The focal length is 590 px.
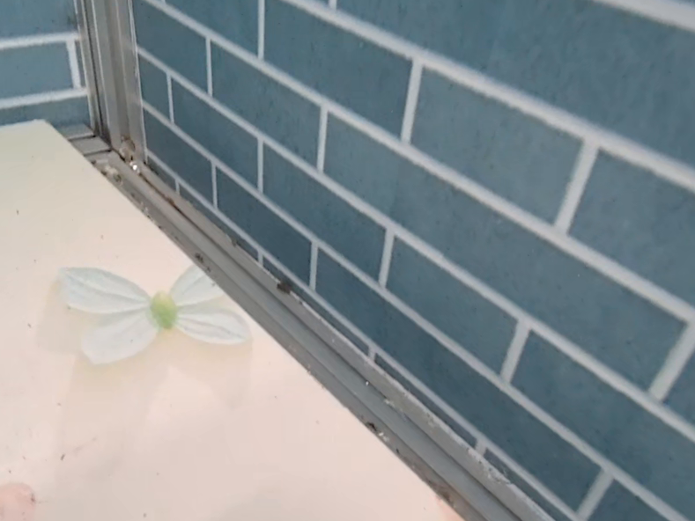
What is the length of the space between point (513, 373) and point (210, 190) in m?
0.298

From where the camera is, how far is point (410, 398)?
0.370 m

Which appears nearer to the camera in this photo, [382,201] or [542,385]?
[542,385]

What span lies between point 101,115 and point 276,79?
227mm

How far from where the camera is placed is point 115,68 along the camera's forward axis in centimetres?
52.4

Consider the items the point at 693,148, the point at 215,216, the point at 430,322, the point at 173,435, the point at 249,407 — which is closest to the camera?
the point at 693,148

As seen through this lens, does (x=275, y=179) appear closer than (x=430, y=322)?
No

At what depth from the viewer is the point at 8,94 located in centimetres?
49.5

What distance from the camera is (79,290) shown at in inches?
13.19

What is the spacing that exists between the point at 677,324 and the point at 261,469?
0.177 m

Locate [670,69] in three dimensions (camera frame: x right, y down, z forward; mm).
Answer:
(108, -57, 221)

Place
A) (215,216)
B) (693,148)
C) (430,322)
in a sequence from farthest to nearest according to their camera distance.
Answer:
(215,216) > (430,322) > (693,148)

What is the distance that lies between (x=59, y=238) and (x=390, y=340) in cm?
21.7

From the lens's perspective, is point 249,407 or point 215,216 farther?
point 215,216

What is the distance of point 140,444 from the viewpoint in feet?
0.831

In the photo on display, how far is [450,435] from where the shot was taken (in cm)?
34.7

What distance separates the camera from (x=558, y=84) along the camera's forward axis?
25.2 centimetres

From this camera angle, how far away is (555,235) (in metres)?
0.268

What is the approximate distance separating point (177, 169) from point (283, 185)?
6.20 inches

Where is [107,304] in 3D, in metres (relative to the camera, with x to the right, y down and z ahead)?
(-0.135, 0.025, 0.329)

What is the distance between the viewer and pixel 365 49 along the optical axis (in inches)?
12.93

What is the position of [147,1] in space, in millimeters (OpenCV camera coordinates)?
(-155, -180, 488)

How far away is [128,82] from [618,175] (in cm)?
42.8
